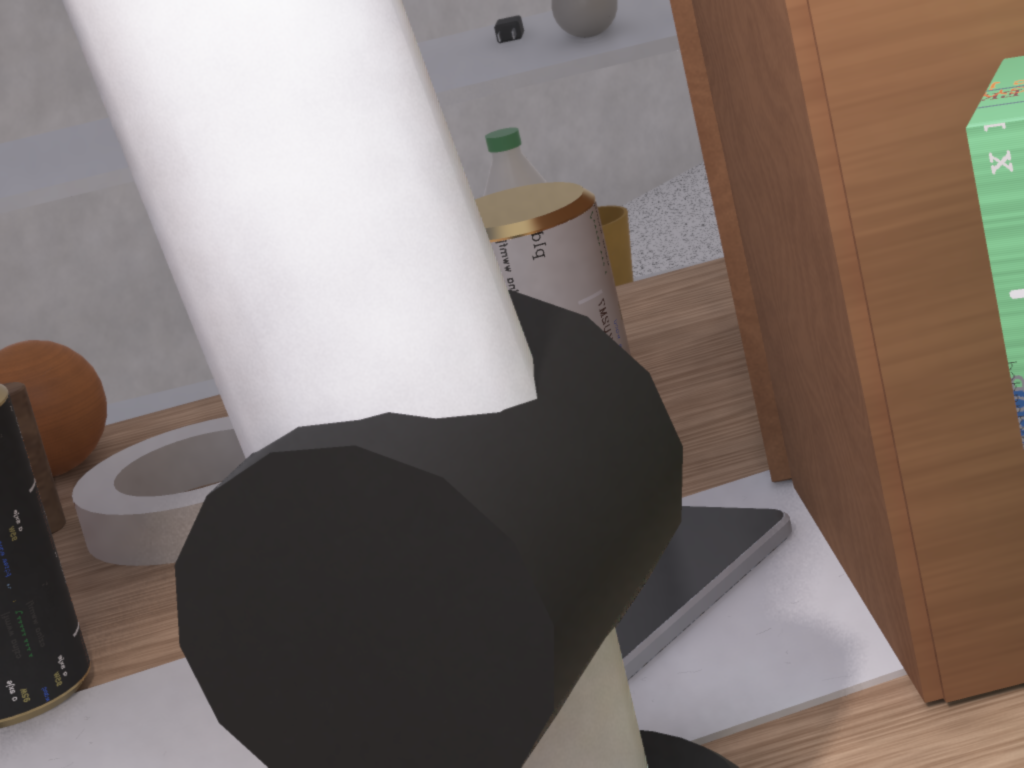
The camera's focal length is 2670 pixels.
[INFO] measured depth of point column 530, row 45: 231 cm.
[INFO] the ball @ column 59, row 398 / point column 690, row 39 distance: 40 cm.
[INFO] the ball @ column 59, row 398/point column 136, row 228 closer to camera: The ball @ column 59, row 398.
[INFO] distance camera to point column 987, row 677: 85 cm.
[INFO] point column 168, row 458 behind point column 690, row 39 (depth): 22 cm.
[INFO] point column 38, row 538 z distance from camera: 100 cm.
[INFO] point column 705, row 349 observed depth: 125 cm.
